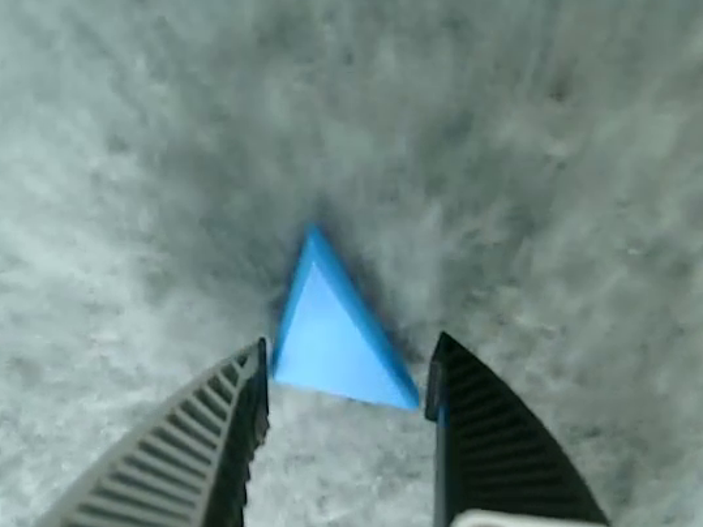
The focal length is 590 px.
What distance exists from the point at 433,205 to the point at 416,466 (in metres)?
0.07

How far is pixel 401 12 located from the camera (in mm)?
101

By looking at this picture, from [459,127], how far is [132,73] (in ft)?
0.19

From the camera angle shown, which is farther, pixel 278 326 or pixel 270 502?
pixel 270 502

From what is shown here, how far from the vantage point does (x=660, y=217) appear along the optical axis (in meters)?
0.12

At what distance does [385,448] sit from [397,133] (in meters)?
0.08

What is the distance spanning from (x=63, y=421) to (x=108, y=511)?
0.07 meters

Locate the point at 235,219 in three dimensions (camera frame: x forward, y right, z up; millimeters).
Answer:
(116, -23, 9)

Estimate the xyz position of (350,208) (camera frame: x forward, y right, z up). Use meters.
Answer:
(0.118, 0.000, 0.011)

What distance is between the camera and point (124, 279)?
0.12 m

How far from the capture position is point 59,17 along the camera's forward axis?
9.5 centimetres

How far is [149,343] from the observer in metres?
0.13

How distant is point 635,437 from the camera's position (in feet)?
0.52

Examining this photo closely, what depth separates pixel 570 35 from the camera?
0.11m

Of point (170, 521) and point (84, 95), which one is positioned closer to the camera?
point (170, 521)

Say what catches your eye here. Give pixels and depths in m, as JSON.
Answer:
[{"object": "light blue triangle", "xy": [333, 334], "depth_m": 0.117}]

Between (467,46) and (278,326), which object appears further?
(278,326)

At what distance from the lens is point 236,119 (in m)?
0.11
